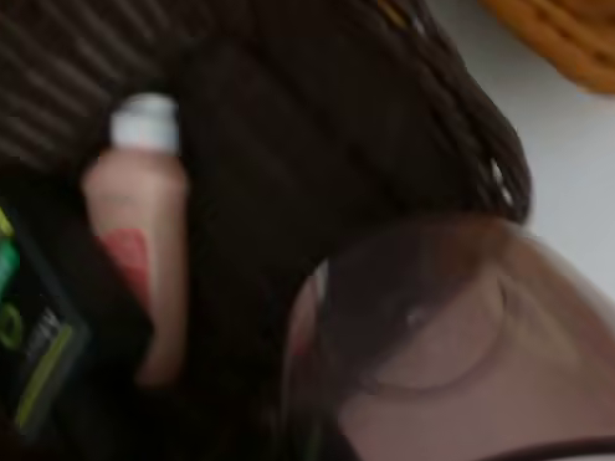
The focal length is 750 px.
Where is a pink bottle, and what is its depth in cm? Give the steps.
Location: (141, 224)
Endpoints: (121, 107), (169, 381)
Size in the image = √((169 - 121)² + (381 - 107)²) = 278 px
Real size ≈ 11.3 cm
Depth = focal length × real size / size in the image = 750 × 11.3 / 278 = 30.5 cm
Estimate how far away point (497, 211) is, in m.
0.221
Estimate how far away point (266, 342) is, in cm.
32.3
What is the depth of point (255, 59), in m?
0.321
